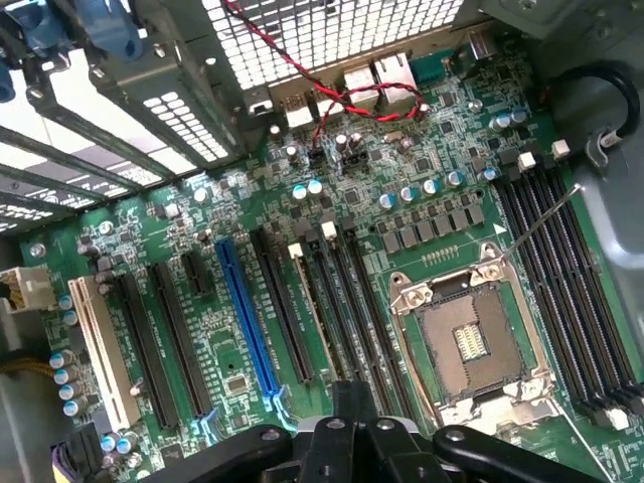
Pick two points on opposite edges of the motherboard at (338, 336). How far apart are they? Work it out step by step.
Actual span: about 31.1 cm
Endpoints: (94, 423), (597, 245)
Span in the image = sqrt((597 - 94)^2 + (423 - 245)^2) = 534 px
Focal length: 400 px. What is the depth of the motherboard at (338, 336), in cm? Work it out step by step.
Depth = focal length * actual span / span in the image = 400 * 31.1 / 534 = 23.3 cm
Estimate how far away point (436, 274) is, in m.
0.23
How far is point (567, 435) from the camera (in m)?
0.23
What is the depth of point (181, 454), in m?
0.23
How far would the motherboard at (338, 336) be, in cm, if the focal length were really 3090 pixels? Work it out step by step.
Depth = focal length * actual span / span in the image = 3090 * 31.1 / 534 = 180.0 cm
